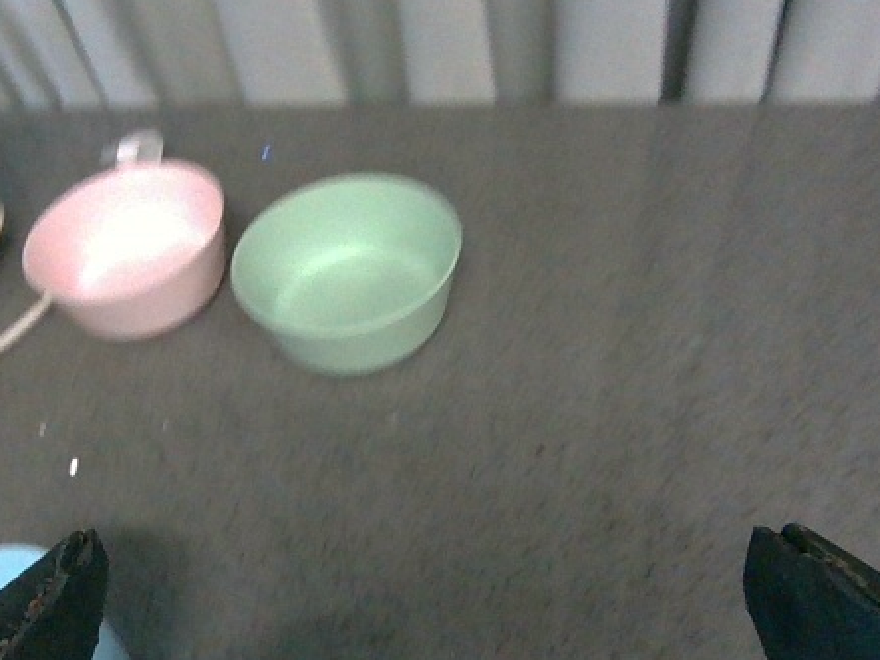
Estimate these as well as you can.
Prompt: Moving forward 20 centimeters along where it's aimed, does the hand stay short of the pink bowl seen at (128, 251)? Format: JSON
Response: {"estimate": true}

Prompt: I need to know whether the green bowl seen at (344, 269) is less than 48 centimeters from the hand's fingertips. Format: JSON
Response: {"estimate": true}

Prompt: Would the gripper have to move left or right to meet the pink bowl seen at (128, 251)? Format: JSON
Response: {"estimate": "left"}

